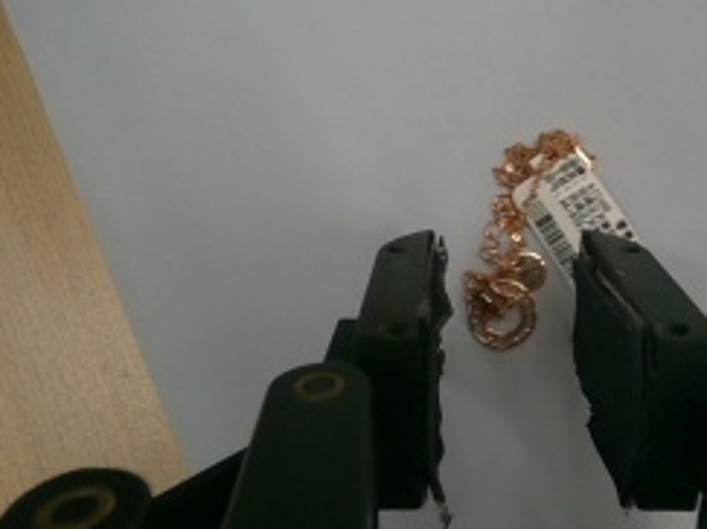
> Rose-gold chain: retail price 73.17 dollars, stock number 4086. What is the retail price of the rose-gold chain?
The rose-gold chain's retail price is 73.17 dollars.
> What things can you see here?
Rose-gold chain, white barcode tag, black gripper, pale surface, light wood
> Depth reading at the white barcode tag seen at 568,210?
11.5 centimetres
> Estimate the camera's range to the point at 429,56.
12.5 centimetres
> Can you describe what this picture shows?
A black two-fingered gripper is held open over a rose-gold chain with a white printed tag, lying on a pale surface beside a strip of light wood.
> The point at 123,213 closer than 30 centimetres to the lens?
Yes
